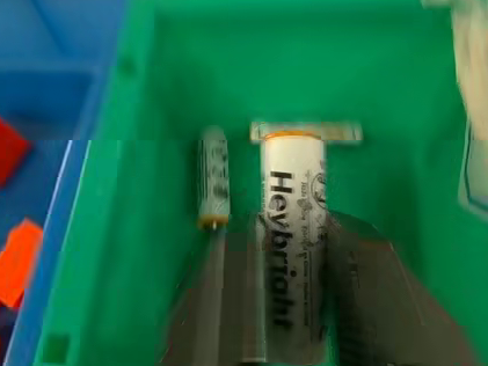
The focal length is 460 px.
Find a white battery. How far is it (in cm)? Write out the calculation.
Position in the image: (293, 155)
Opposite edges: (295, 131), (295, 364)
Apparent size = 364 - 131 = 233 px
Real size ≈ 4.6 cm
Distance = focal length × real size / apparent size = 460 × 4.6 / 233 = 9.1 cm
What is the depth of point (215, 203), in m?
0.19
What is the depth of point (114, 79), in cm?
14.7
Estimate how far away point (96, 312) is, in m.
0.12
